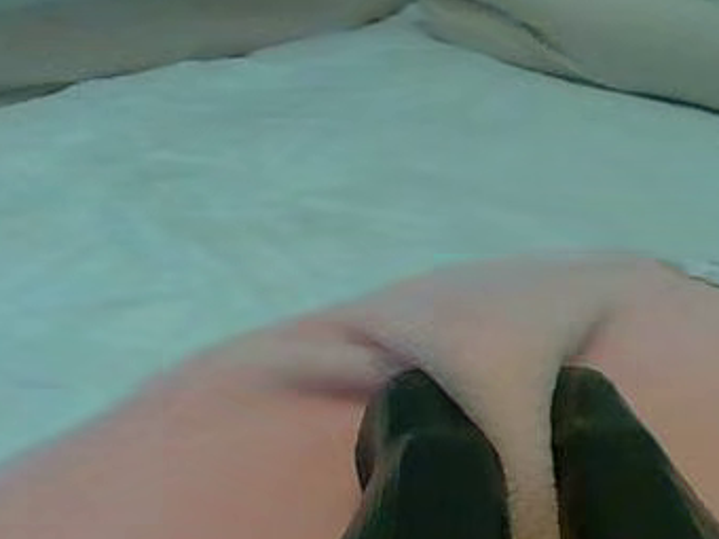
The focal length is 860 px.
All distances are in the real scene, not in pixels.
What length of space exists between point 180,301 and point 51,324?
0.222ft

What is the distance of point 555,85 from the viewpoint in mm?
931

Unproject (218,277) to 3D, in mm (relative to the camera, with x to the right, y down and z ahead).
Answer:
(-81, 6, 518)

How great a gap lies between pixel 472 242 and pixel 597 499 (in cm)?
52.4

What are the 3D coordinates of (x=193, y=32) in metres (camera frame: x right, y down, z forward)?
(-0.171, -0.246, 0.950)

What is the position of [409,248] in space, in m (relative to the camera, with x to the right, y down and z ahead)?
(0.034, -0.013, 0.569)

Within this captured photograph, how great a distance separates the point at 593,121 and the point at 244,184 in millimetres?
370

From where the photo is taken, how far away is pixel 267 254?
21.65 inches

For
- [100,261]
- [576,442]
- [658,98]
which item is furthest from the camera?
[658,98]

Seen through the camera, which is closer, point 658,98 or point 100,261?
point 100,261

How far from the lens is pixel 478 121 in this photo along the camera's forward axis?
81.8 cm

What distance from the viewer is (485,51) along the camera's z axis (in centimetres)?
103.5

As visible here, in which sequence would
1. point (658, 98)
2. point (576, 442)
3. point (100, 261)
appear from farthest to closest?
point (658, 98) → point (100, 261) → point (576, 442)

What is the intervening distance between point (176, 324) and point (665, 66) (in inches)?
26.51

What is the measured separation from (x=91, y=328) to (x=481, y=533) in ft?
1.385

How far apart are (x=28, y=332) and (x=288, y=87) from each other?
475 mm

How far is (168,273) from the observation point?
1.703 feet

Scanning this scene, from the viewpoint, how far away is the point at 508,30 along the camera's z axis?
1.018 metres

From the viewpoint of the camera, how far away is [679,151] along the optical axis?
78.3cm

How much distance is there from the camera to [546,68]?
0.992 m

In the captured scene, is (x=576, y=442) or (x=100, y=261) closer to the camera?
(x=576, y=442)

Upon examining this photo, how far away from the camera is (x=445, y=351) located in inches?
3.65
